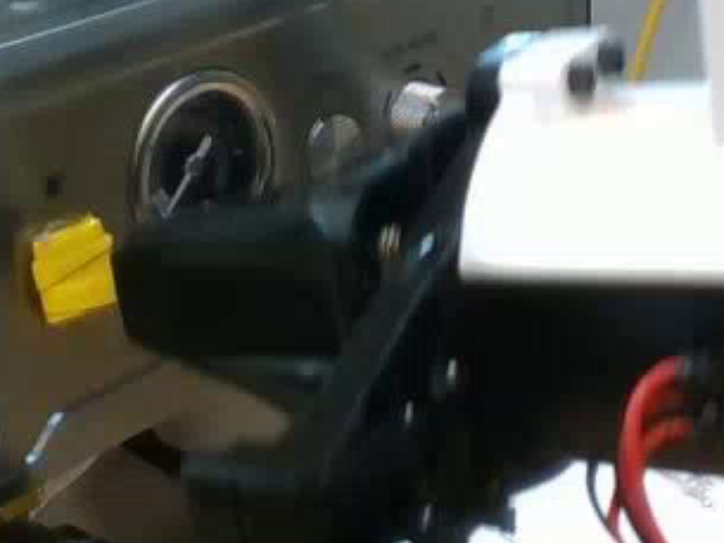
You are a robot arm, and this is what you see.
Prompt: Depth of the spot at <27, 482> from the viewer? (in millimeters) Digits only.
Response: 324

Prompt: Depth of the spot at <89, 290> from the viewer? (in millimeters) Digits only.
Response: 319

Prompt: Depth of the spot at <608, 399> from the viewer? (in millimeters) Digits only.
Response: 227

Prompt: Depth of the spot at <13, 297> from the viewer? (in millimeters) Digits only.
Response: 309

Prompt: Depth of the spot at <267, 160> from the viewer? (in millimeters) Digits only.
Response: 357

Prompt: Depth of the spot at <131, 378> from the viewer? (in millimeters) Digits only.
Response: 340

